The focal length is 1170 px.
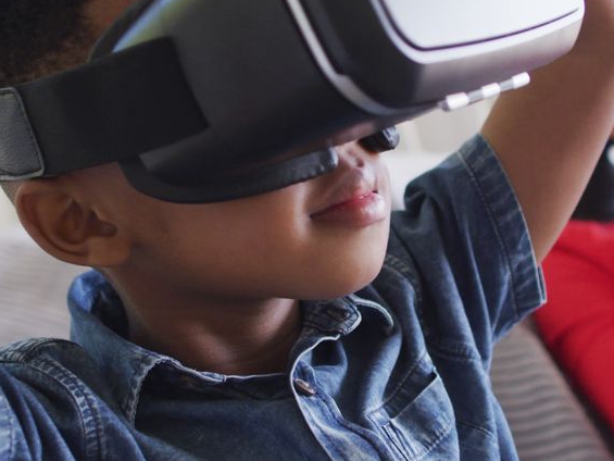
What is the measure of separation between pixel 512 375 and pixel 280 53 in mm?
762

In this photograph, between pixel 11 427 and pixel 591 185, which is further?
pixel 591 185

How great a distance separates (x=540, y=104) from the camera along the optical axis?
29.8 inches

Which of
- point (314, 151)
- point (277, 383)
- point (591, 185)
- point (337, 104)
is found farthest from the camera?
point (591, 185)

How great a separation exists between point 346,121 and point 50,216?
240 mm

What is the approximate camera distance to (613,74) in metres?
0.74

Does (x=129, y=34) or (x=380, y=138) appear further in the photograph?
(x=380, y=138)

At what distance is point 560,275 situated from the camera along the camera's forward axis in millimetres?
1273

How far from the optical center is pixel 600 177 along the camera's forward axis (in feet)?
4.80

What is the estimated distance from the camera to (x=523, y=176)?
2.54 feet

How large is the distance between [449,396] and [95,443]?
250mm

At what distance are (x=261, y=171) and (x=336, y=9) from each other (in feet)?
0.44

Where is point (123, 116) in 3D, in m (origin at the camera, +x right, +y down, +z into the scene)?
(-0.09, -0.05, 0.56)

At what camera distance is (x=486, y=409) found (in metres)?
0.77

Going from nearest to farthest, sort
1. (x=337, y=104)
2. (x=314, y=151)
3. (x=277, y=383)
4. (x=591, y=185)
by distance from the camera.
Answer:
(x=337, y=104)
(x=314, y=151)
(x=277, y=383)
(x=591, y=185)

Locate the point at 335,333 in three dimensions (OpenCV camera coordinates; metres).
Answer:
(0.02, 0.06, 0.72)

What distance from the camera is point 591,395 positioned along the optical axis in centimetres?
119

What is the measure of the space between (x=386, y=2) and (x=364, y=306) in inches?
12.8

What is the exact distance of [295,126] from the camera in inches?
19.3

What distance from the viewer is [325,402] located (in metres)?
0.69

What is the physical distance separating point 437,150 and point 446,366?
1213 millimetres

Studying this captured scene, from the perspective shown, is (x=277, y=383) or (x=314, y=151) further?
(x=277, y=383)

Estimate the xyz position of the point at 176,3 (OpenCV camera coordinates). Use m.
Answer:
(-0.06, -0.10, 0.51)
